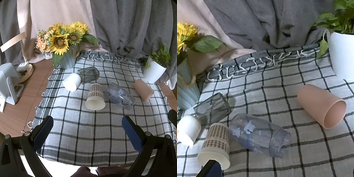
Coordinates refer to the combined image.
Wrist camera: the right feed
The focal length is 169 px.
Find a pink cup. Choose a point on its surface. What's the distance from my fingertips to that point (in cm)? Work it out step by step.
Where the fingertips would meet: pixel (288, 160), depth ≈ 12.9 cm
Pink cup: pixel (322, 106), depth ≈ 34.7 cm
Ahead = object depth − fingertip depth = 34.7 − 12.9 = 21.8 cm
Right of the fingertips ≈ 7.2 cm
Down from the fingertips ≈ -5.1 cm
Distance = √(ahead² + right² + down²) = √(21.8² + 7.2² + (-5.1)²) = 23.5 cm
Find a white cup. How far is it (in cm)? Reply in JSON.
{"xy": [187, 129], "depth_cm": 38.4}
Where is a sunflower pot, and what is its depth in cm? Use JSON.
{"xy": [182, 88], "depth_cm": 46.7}
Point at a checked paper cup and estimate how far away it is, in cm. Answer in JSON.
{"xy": [215, 146], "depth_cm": 32.3}
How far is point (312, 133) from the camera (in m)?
0.38
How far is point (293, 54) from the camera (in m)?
0.59
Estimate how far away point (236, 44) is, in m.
0.61
